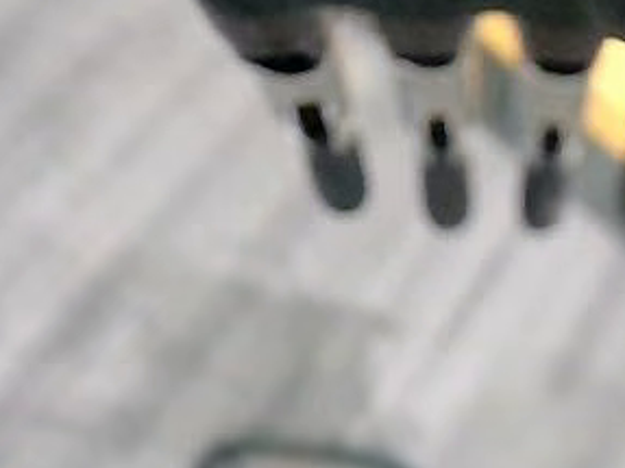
distance from camera to pixel x=523, y=453 (metres) = 0.577
camera-to-pixel x=7, y=231 distance (metres) = 0.616
pixel x=560, y=136 z-depth (metres) = 0.157
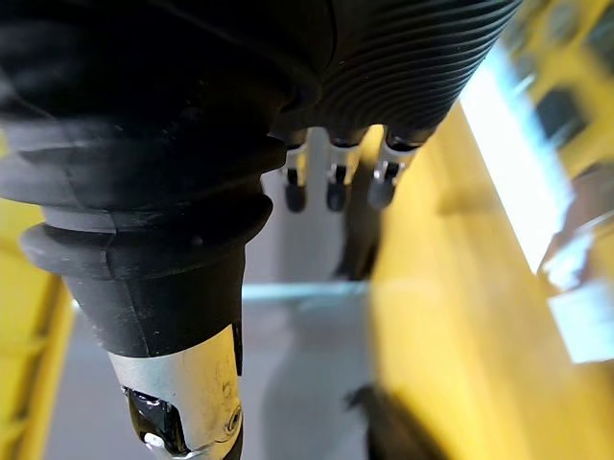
distance from camera to pixel x=113, y=334 (metres) = 0.070
camera-to-pixel x=127, y=254 distance (metres) = 0.056
pixel x=107, y=333 z-depth (metres) = 0.071
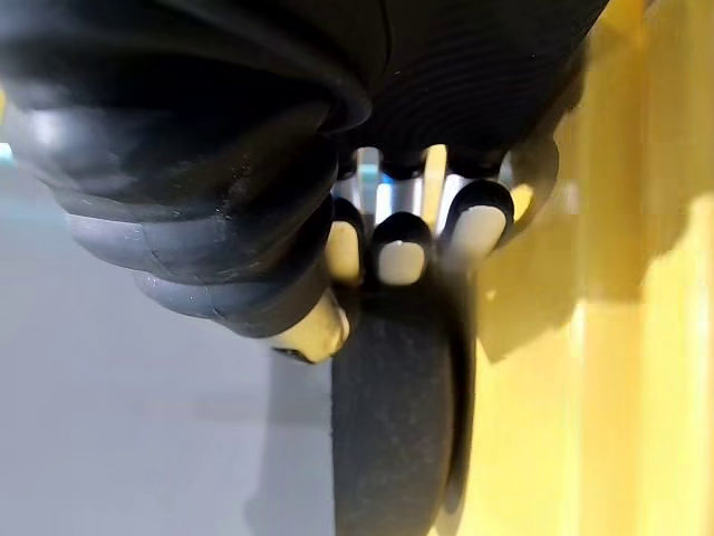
distance from camera to pixel x=520, y=63 (metres) = 0.064
camera-to-pixel x=576, y=26 distance (metres) = 0.063
pixel x=560, y=102 z-depth (metres) = 0.086
